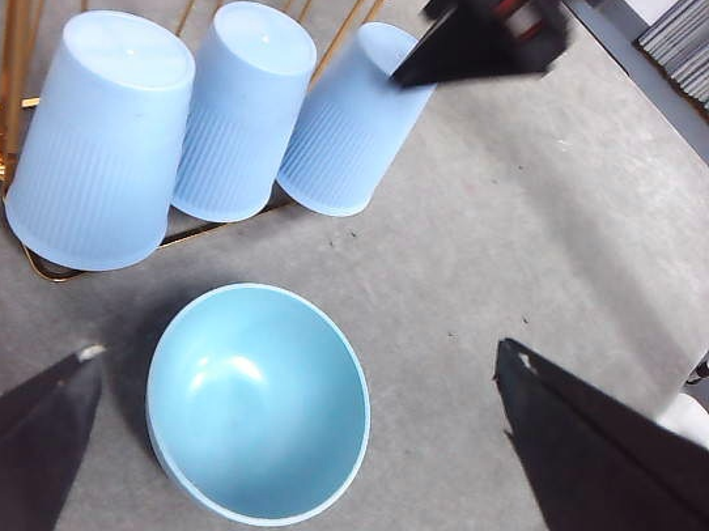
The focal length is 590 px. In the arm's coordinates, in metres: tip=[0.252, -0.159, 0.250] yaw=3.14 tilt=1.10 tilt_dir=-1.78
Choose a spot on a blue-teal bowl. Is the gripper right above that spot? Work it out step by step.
Blue-teal bowl: at (257, 407)
Going straight down, the gripper lands: below the image
Offset right in the image ≈ 0.058 m
Offset up in the image ≈ 0.081 m
Image right, in the arm's axes = (cos(yaw), sin(yaw)) = (cos(3.14), sin(3.14)) = (-1.000, 0.002)
Image up, in the arm's axes = (-sin(yaw), cos(yaw)) = (-0.002, -1.000)
Move = offset right * image right + offset up * image up = 0.058 * (-1.000, 0.002) + 0.081 * (-0.002, -1.000) = (-0.058, -0.081) m
Target = tip + move = (0.252, -0.159) + (-0.058, -0.081) = (0.194, -0.240) m
Distance to move = sqrt((-0.058)^2 + (-0.081)^2) = 0.100 m
Lined up (within 0.02 m)? 0.100 >= 0.02, so no
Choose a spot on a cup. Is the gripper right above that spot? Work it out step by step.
Cup: at (88, 198)
Going straight down, the gripper lands: below the image
Offset right in the image ≈ -0.057 m
Offset up in the image ≈ 0.132 m
Image right, in the arm's axes = (cos(yaw), sin(yaw)) = (cos(3.14), sin(3.14)) = (-1.000, 0.002)
Image up, in the arm's axes = (-sin(yaw), cos(yaw)) = (-0.002, -1.000)
Move = offset right * image right + offset up * image up = -0.057 * (-1.000, 0.002) + 0.132 * (-0.002, -1.000) = (0.057, -0.132) m
Target = tip + move = (0.252, -0.159) + (0.057, -0.132) = (0.309, -0.291) m
Distance to move = sqrt(0.057^2 + (-0.132)^2) = 0.144 m
Lined up (within 0.02 m)? 0.144 >= 0.02, so no
